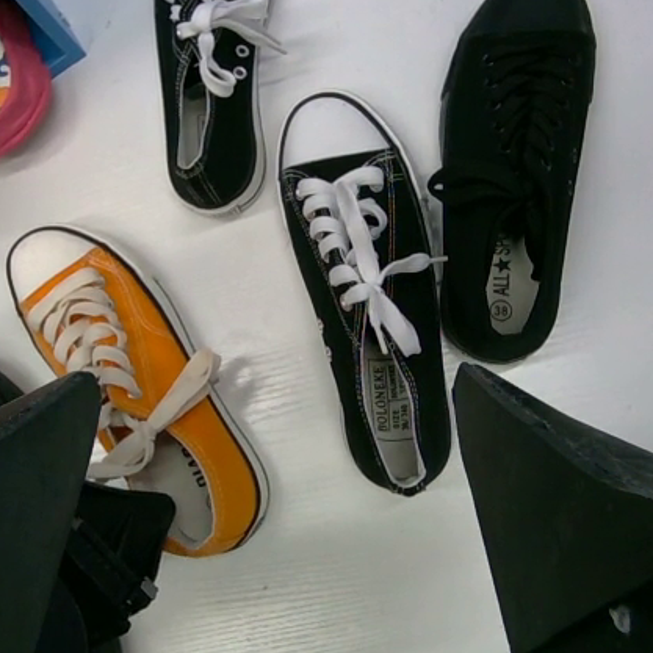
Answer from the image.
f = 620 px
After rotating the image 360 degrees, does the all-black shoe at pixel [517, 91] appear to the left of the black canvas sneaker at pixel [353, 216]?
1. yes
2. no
2. no
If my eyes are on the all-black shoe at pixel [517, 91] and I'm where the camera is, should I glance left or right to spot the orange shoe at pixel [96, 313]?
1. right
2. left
2. left
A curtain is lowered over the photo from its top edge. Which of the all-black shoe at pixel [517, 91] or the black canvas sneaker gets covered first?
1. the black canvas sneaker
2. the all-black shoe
2. the all-black shoe
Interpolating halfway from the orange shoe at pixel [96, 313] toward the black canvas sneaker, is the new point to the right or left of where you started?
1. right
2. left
1. right
